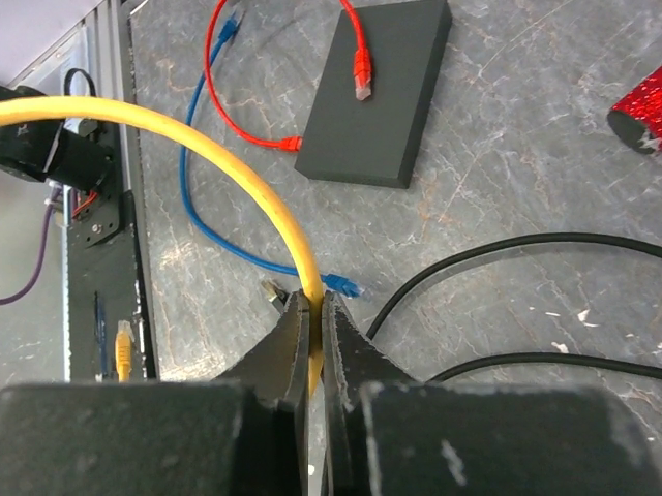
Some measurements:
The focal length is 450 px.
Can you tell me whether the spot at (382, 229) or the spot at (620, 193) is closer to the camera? The spot at (620, 193).
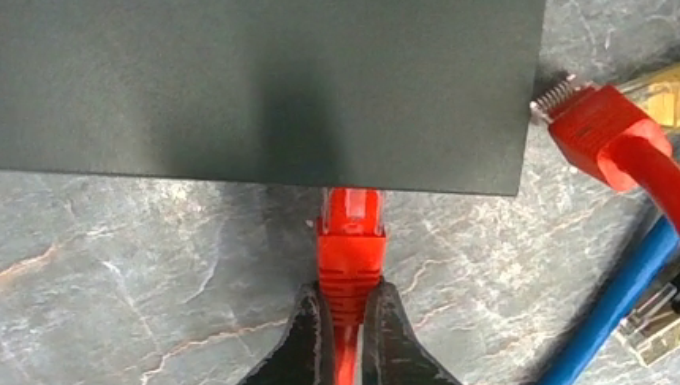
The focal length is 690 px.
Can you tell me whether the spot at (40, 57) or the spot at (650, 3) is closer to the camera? The spot at (40, 57).
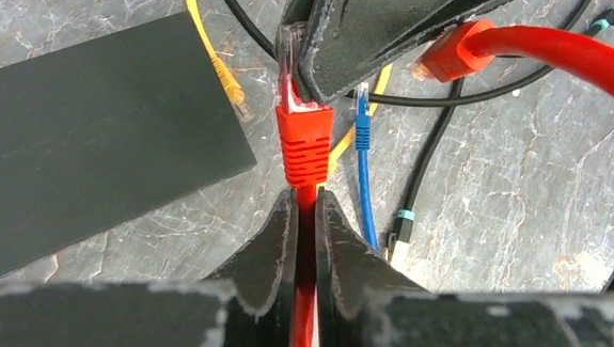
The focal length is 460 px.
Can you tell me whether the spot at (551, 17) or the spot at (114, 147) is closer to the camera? The spot at (114, 147).
